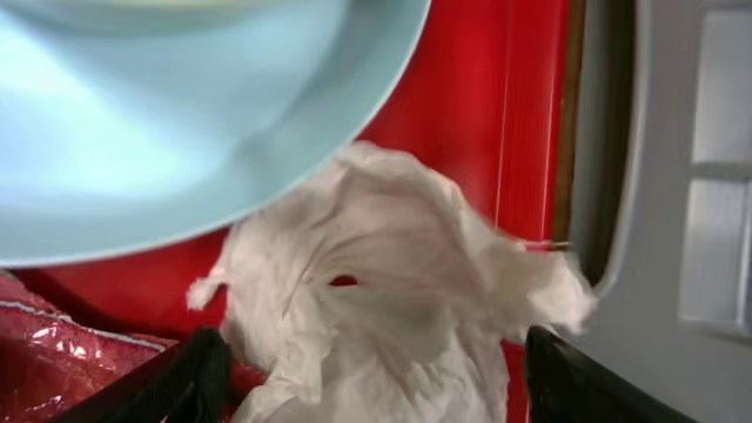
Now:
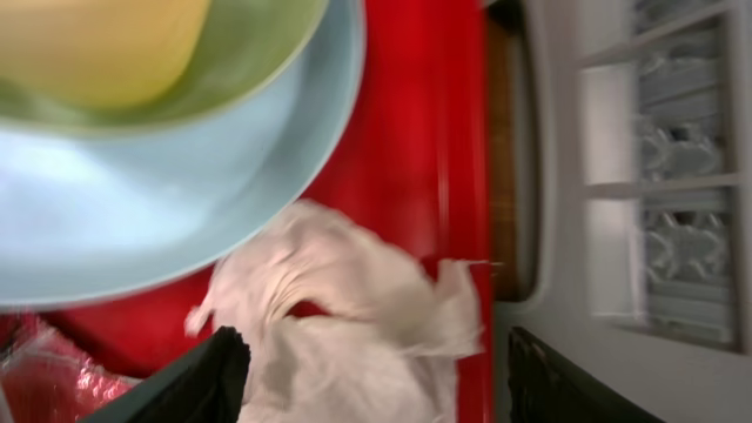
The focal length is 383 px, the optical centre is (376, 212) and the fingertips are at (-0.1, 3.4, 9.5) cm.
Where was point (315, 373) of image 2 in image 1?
[348, 358]
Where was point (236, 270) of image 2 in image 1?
[259, 233]
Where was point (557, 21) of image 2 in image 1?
out of view
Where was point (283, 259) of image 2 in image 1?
[322, 222]
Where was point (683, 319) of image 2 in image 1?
out of view
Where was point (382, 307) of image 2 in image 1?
[448, 283]
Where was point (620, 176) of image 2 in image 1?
[740, 154]
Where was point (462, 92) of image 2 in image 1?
[538, 37]
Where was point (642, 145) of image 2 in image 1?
out of view
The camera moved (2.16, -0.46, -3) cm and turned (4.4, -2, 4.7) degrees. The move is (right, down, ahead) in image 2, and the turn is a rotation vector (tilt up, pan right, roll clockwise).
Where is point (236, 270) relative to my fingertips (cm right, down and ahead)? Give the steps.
In image 1: (259, 233)
Lens distortion: small
With the camera's turn undone = (259, 233) rotated by (-4.4, 2, -4.7) degrees = (276, 271)
Parallax in x = 276 - 236 = 40 px
Pixels from centre = 276 - 376 = -100 px
Depth = (focal length * move right - pixels from centre * move ahead) / parallax = (383 * 2.16 - (-100) * (-3)) / 40 = (827.28 - 300) / 40 = 527.28 / 40 = 13.2 cm
Right of the camera = (x - centre x) * depth / focal length = (236 - 376) * 13.2 / 383 = -4.8 cm
Down from the camera = (y - centre y) * depth / focal length = (270 - 212) * 13.2 / 383 = 2.0 cm
From the fingertips = (right, down, depth) - fingertips = (-4.8, 2.0, 13.2) - (-0.1, 3.4, 9.5) = (-4.7, -1.4, 3.7) cm
Between the fingers? no
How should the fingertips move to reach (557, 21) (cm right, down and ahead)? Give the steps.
In image 1: out of view, so can't triangulate
Depth: about 15.9 cm
Right of the camera = (x - centre x) * depth / focal length = (557 - 376) * 15.9 / 383 = 7.5 cm
Down from the camera = (y - centre y) * depth / focal length = (21 - 212) * 15.9 / 383 = -7.9 cm
From the fingertips = (right, down, depth) - fingertips = (7.5, -7.9, 15.9) - (-0.1, 3.4, 9.5) = (7.6, -11.3, 6.4) cm
Between the fingers? no
